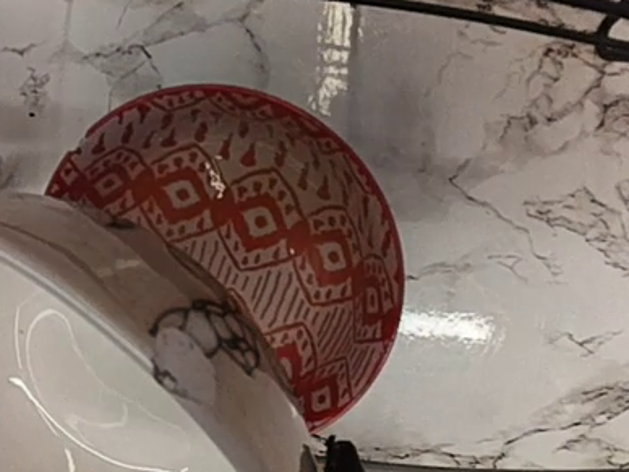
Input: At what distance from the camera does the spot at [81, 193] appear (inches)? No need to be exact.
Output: About 6 in.
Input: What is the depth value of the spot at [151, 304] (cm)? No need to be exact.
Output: About 7 cm.
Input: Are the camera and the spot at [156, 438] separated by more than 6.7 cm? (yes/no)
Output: Yes.
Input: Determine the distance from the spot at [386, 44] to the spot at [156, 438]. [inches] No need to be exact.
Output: About 6 in.
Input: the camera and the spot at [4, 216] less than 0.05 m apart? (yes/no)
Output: No.
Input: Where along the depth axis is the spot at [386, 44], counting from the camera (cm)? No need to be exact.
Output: About 20 cm.
